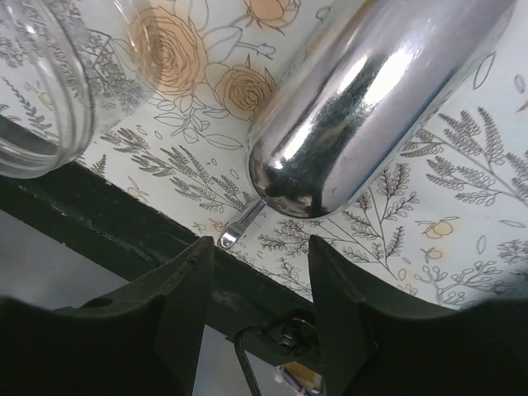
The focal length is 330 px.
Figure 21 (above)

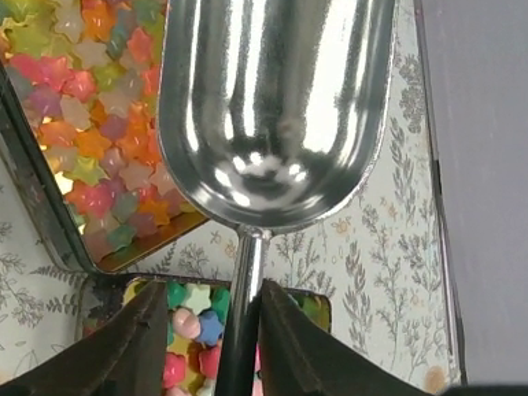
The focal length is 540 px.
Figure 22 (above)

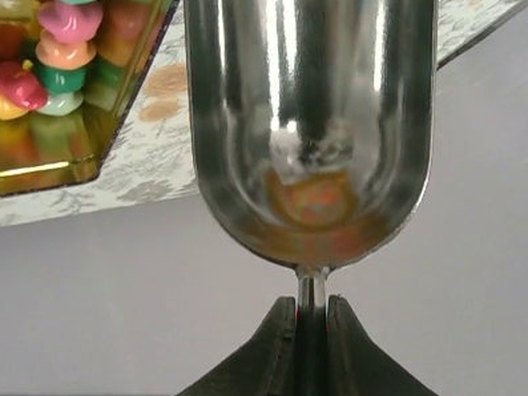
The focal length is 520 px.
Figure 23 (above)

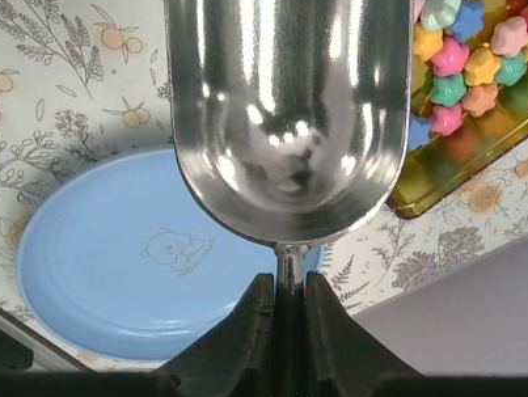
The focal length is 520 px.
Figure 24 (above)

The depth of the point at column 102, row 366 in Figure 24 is 43.5cm.
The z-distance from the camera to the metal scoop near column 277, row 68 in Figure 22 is 14.4cm.
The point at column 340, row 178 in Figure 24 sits 12.6cm from the camera.
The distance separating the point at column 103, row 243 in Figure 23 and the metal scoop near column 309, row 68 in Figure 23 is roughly 49.0cm.
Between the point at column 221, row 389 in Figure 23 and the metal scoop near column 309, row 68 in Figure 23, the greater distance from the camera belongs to the metal scoop near column 309, row 68 in Figure 23.
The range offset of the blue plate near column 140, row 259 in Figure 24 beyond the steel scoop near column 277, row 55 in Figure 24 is 24.0cm.
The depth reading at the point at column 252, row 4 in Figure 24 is 11.8cm.
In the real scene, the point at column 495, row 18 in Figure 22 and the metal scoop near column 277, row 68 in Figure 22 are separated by 50.0cm, point to point.
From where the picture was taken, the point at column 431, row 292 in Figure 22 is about 57.3cm away.
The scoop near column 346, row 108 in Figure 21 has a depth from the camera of 11.5cm.
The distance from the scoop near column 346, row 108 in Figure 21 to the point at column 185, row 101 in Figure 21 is 8.5cm.
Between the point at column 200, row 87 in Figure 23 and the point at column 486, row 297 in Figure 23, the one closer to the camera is the point at column 200, row 87 in Figure 23.
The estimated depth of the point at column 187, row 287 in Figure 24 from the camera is 38.8cm.
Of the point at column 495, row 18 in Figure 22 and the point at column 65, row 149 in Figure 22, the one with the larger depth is the point at column 495, row 18 in Figure 22.
